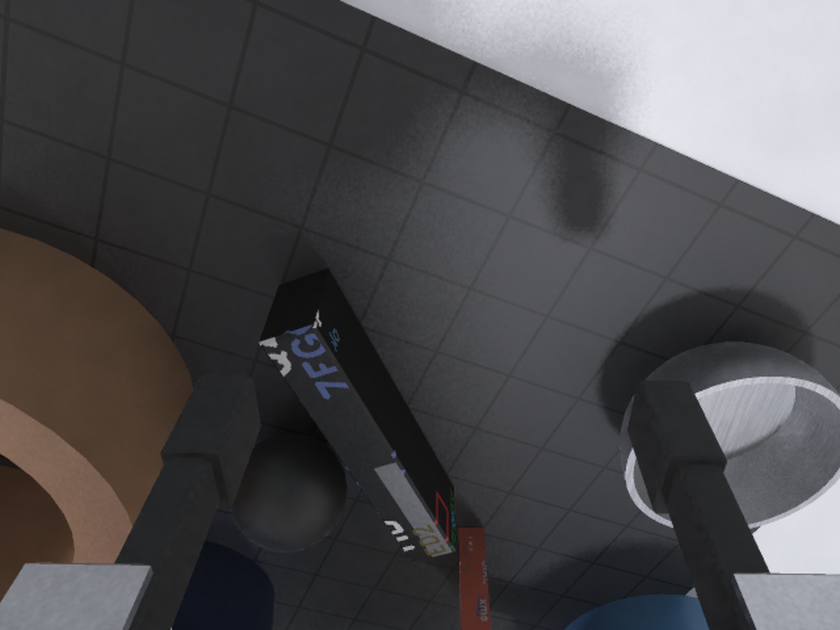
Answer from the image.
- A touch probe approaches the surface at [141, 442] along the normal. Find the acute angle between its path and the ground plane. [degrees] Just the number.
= 0
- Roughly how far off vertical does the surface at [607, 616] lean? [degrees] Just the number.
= 9
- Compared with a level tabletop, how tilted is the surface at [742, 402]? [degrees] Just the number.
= 0
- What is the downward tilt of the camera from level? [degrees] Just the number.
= 55
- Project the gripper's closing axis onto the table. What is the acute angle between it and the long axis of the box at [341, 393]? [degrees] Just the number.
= 68
